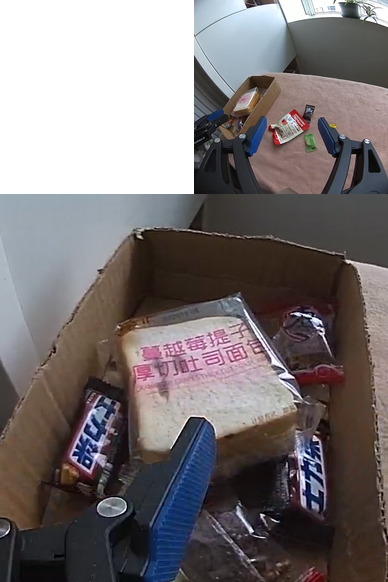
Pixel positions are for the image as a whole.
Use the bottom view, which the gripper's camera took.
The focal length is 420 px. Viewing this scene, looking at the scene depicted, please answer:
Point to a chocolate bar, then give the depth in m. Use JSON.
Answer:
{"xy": [95, 439], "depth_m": 0.224}

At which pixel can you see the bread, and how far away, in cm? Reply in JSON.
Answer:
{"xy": [204, 386], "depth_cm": 21.2}

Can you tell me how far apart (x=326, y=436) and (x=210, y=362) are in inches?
3.30

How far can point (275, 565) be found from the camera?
17.6 centimetres

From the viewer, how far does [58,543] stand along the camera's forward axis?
0.271 feet

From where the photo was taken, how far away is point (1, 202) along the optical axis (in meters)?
0.202

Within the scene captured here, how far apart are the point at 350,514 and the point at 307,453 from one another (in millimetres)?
45

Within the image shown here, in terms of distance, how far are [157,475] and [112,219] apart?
1.063ft

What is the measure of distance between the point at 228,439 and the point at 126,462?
69mm

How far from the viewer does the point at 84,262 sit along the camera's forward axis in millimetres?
330

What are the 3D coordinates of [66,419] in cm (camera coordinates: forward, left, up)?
(23.8, 7.6, -2.0)

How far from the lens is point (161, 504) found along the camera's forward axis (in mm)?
88

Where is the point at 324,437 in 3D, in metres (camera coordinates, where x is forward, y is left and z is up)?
(0.238, -0.076, -0.031)

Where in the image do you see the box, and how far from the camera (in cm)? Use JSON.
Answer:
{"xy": [356, 341], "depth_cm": 23.5}

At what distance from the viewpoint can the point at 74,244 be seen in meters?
0.307

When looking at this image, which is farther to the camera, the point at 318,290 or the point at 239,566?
the point at 318,290

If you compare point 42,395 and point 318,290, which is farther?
point 318,290

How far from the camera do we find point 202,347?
23.0 centimetres

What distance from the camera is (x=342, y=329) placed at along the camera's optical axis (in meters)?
0.266

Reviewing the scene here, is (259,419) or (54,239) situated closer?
(259,419)
